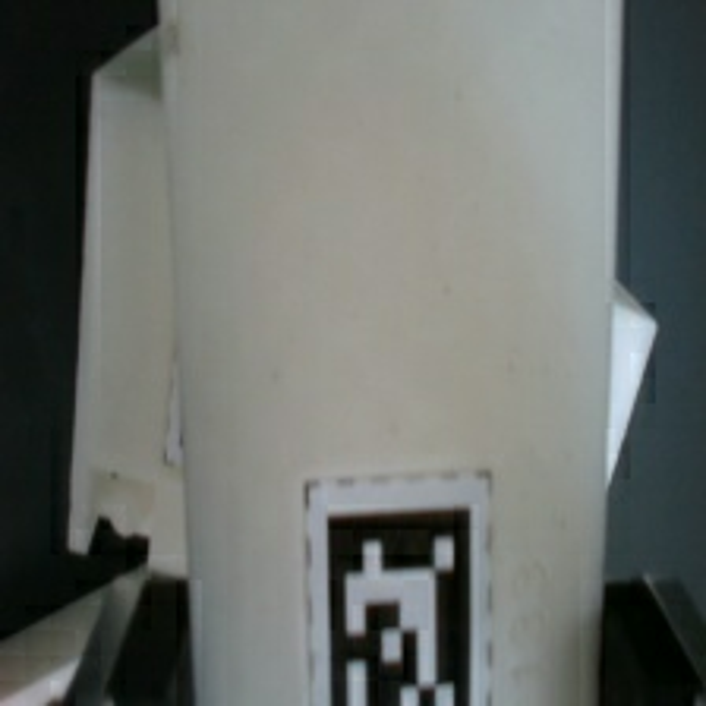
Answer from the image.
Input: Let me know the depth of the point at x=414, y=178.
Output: ~6.7 cm
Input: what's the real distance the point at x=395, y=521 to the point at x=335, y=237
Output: ~2.4 cm
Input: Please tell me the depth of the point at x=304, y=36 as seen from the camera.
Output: ~6.5 cm
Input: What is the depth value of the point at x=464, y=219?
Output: ~6.8 cm
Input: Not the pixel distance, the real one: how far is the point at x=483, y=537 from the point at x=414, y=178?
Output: ~3.1 cm
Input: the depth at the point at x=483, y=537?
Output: ~7.2 cm
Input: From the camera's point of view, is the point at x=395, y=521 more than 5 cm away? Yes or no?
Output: yes
